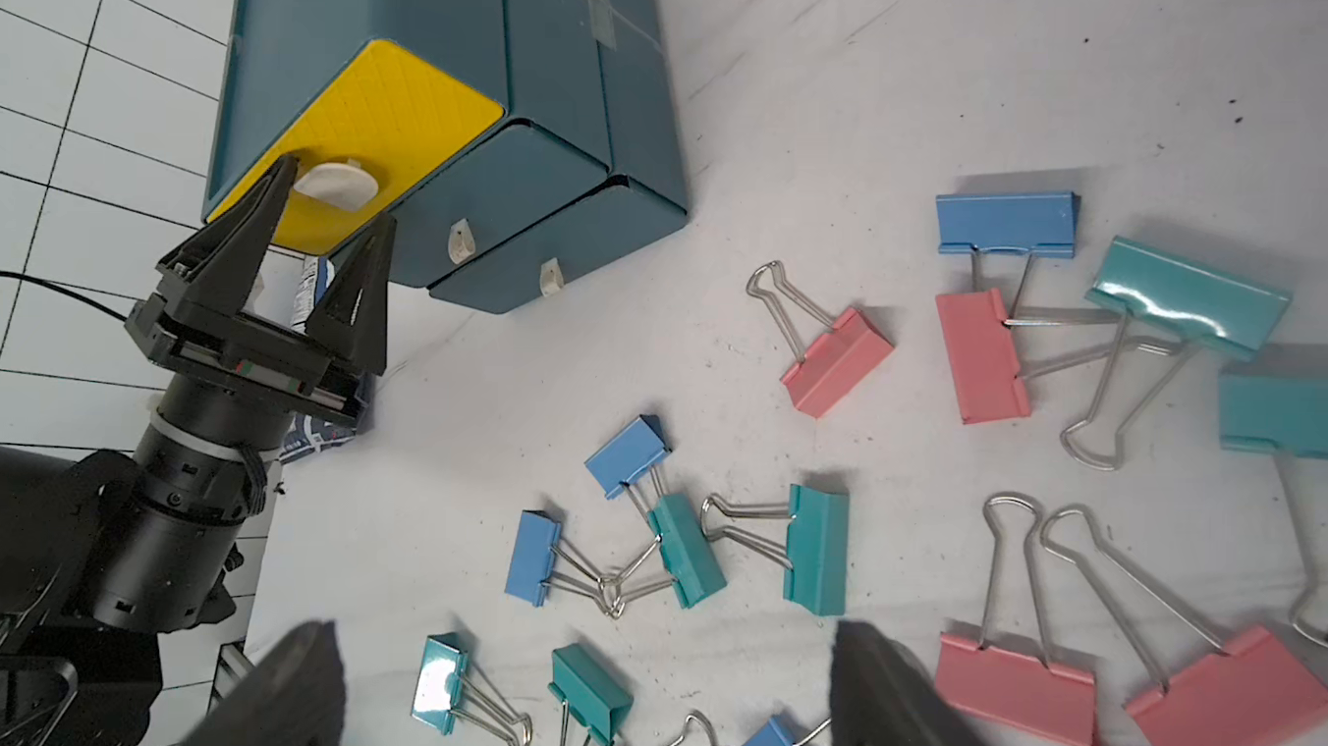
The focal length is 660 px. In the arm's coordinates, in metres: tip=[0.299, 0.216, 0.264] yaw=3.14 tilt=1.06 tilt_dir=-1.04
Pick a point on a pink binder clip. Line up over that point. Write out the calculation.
Pink binder clip: pixel (1246, 696)
Going straight down, the gripper lands at: (1003, 606)
Offset right in the image: about 0.065 m
Offset up in the image: about -0.022 m
Image right, in the arm's axes = (cos(yaw), sin(yaw)) = (cos(3.14), sin(3.14)) = (-1.000, 0.002)
Image up, in the arm's axes = (-sin(yaw), cos(yaw)) = (-0.002, -1.000)
Move = offset right * image right + offset up * image up = 0.065 * (-1.000, 0.002) + (-0.022) * (-0.002, -1.000) = (-0.065, 0.022) m
Target = tip + move = (0.299, 0.216) + (-0.065, 0.022) = (0.234, 0.238) m
Distance to move = sqrt((-0.065)^2 + 0.022^2) = 0.069 m
Lined up to begin with (within 0.02 m)? 0.069 >= 0.02, so no
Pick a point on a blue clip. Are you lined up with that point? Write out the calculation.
Blue clip: pixel (631, 455)
Going straight down, the gripper lands at: (1003, 606)
Offset right in the image: about -0.178 m
Offset up in the image: about 0.071 m
Image right, in the arm's axes = (cos(yaw), sin(yaw)) = (cos(3.14), sin(3.14)) = (-1.000, 0.002)
Image up, in the arm's axes = (-sin(yaw), cos(yaw)) = (-0.002, -1.000)
Move = offset right * image right + offset up * image up = -0.178 * (-1.000, 0.002) + 0.071 * (-0.002, -1.000) = (0.178, -0.071) m
Target = tip + move = (0.299, 0.216) + (0.178, -0.071) = (0.477, 0.145) m
Distance to move = sqrt(0.178^2 + (-0.071)^2) = 0.192 m
Lined up (within 0.02 m)? 0.192 >= 0.02, so no
